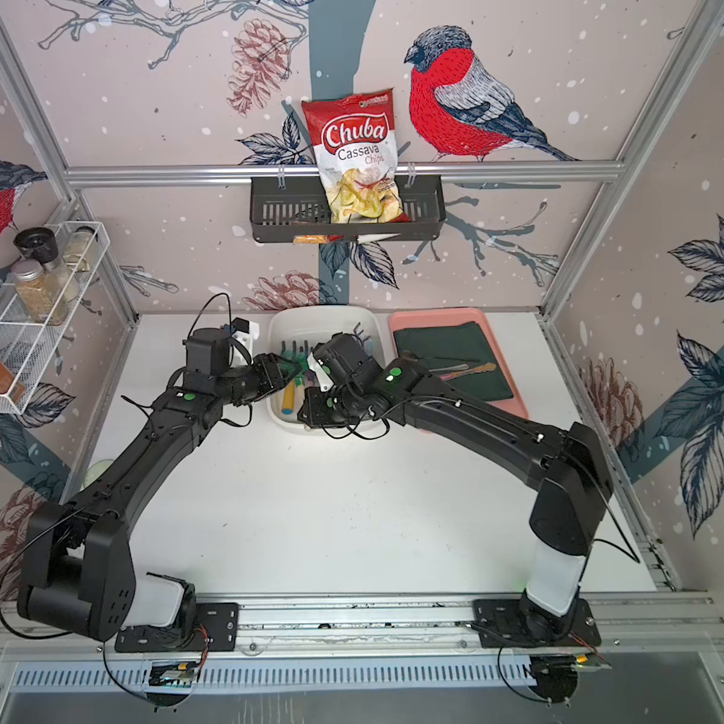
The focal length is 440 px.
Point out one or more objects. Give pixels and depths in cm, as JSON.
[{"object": "Chuba cassava chips bag", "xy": [354, 136], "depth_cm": 82.9}, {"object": "black lid spice jar", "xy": [39, 244], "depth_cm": 74.0}, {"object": "dark green cloth", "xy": [454, 341], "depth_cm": 115.8}, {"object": "pale spice jar", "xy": [79, 247], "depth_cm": 86.9}, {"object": "beige spice jar", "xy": [38, 290], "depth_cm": 72.5}]
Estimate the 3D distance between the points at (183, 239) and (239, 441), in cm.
52.6
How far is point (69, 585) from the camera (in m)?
0.433
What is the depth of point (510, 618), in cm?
74.7
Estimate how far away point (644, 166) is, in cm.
91.6
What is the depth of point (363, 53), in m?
0.812
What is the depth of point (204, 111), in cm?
88.1
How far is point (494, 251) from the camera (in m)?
1.166
